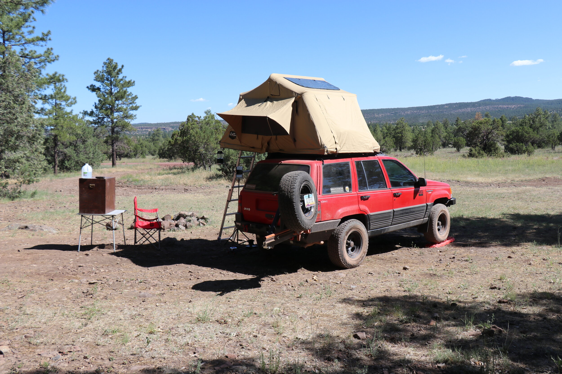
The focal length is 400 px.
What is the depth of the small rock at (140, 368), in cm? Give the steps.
Edge pixels: (129, 371), (148, 365)
True size ≈ 17.4 cm
Size in the image = √((148 - 129)² + (371 - 365)²) = 20 px
Depth = focal length × true size / size in the image = 400 × 17.4 / 20 = 348.0 cm
